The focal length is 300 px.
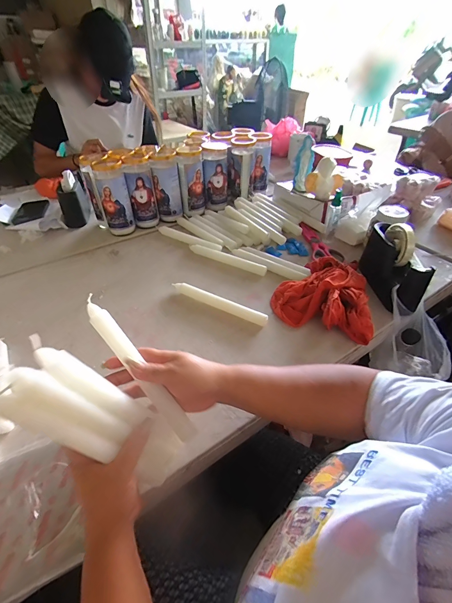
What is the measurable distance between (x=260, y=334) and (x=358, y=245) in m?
0.431

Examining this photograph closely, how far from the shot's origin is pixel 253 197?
0.959m

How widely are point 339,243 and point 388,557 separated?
0.736m

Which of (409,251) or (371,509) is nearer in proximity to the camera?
(371,509)

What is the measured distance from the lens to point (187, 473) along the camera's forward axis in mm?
393

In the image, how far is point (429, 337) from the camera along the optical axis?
595 millimetres

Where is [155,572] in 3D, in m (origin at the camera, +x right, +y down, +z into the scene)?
(-0.104, 0.396, 0.436)

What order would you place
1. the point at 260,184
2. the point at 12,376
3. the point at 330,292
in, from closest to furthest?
the point at 12,376
the point at 330,292
the point at 260,184

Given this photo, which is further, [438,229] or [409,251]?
[438,229]

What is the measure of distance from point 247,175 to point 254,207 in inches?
5.90

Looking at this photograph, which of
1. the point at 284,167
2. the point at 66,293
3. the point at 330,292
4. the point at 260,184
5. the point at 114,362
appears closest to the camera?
the point at 114,362

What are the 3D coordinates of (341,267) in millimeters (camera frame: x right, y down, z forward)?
(246, -72, 634)

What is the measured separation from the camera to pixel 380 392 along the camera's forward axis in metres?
0.345

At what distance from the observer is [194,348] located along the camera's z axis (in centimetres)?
53.4

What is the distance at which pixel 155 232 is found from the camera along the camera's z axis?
0.831m

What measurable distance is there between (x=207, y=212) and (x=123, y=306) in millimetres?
442

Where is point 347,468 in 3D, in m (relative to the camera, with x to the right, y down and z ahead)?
(0.111, 0.153, 0.273)

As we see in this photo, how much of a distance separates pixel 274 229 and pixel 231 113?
1780 mm

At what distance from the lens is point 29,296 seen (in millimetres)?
644

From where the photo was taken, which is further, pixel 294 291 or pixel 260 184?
pixel 260 184

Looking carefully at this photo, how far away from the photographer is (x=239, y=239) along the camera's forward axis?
30.74 inches

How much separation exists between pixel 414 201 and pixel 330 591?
99.9cm

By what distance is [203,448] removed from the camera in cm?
40.2
